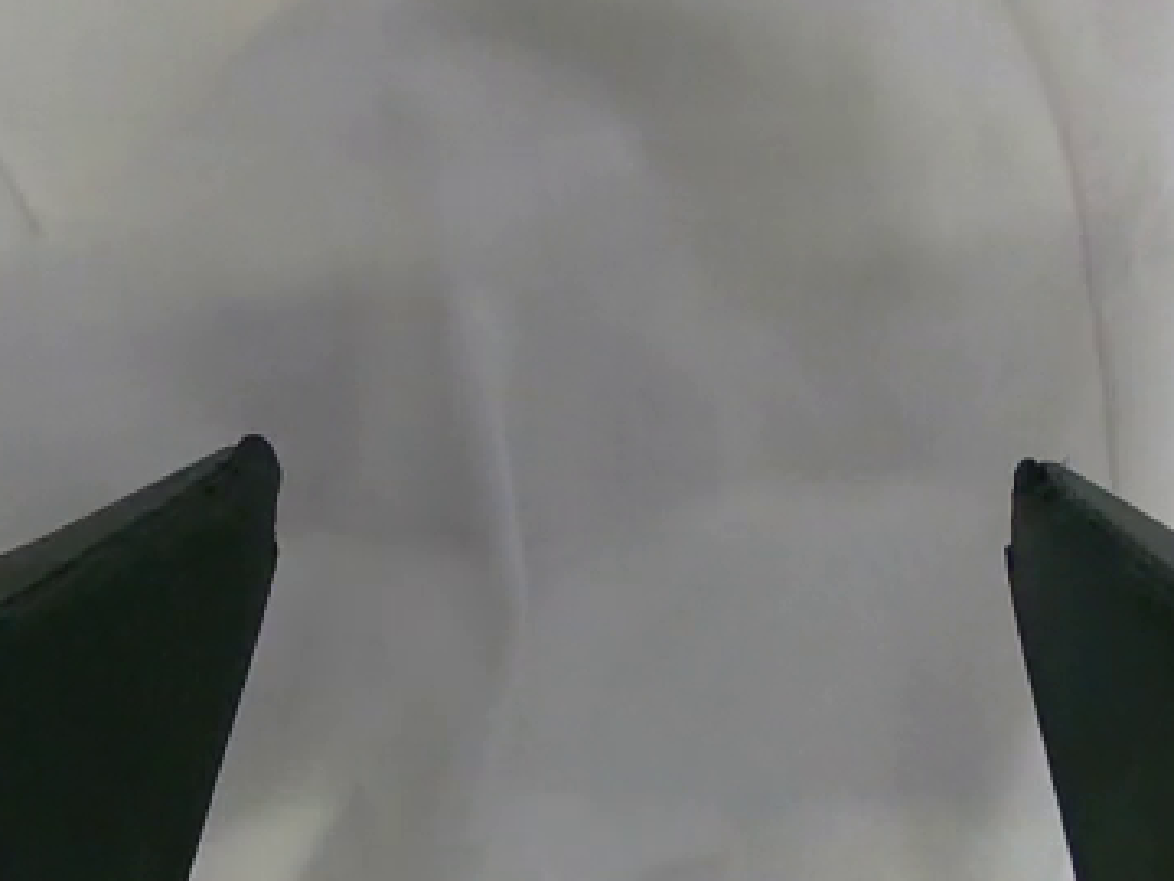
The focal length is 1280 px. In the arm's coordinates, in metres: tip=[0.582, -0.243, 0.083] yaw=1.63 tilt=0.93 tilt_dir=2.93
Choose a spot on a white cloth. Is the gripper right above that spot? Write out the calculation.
White cloth: at (764, 128)
Spot straight below the gripper: (536, 442)
Offset right in the image ≈ 0.036 m
Offset up in the image ≈ 0.051 m
Image right, in the arm's axes = (cos(yaw), sin(yaw)) = (cos(1.63), sin(1.63)) = (-0.059, 0.998)
Image up, in the arm's axes = (-sin(yaw), cos(yaw)) = (-0.998, -0.059)
Move = offset right × image right + offset up × image up = 0.036 × (-0.059, 0.998) + 0.051 × (-0.998, -0.059) = (-0.053, 0.033) m
New position = tip + move = (0.582, -0.243) + (-0.053, 0.033) = (0.529, -0.210) m
Distance to move = √((-0.053)² + 0.033²) = 0.062 m
Lined up (within 0.02 m)? 0.062 ≥ 0.02, so no
